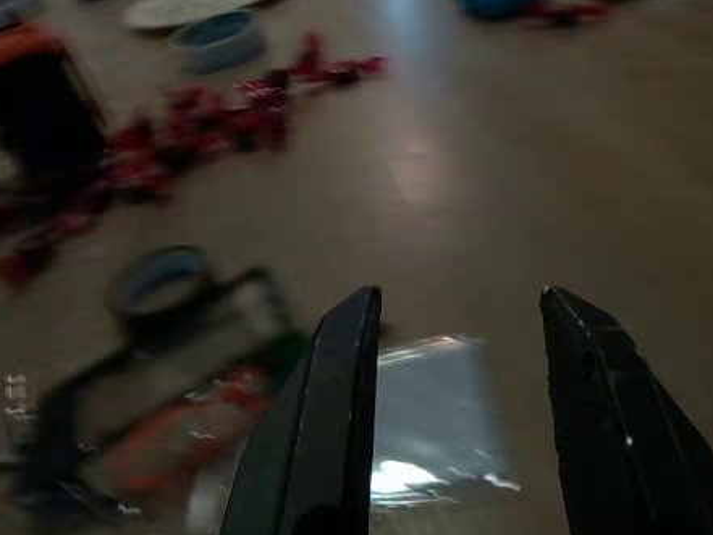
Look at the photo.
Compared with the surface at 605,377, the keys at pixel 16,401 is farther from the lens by 210 mm.
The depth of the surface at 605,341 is 89 mm.
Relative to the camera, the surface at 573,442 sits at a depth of 96 mm.
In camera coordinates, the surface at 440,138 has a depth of 367 mm.
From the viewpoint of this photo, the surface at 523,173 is 320 mm away.
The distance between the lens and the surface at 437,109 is 393 mm.
